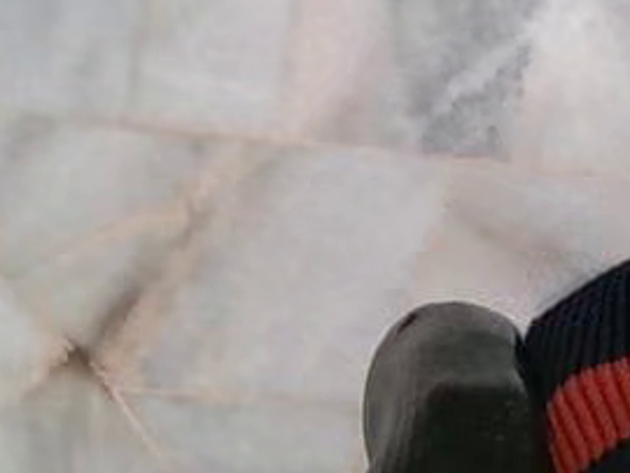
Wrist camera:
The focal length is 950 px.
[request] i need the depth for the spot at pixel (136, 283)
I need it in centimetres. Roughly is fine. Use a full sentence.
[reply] The spot at pixel (136, 283) appears at a camera distance of 81cm.
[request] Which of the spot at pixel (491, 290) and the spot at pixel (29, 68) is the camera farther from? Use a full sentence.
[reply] Depth comparison of the spot at pixel (491, 290) and the spot at pixel (29, 68): the farther is the spot at pixel (29, 68).
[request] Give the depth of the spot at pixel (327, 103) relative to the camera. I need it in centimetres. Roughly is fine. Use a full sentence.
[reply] The distance from the camera to the spot at pixel (327, 103) is 82cm.
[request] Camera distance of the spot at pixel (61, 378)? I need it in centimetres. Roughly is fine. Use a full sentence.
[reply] The spot at pixel (61, 378) has a depth from the camera of 80cm.
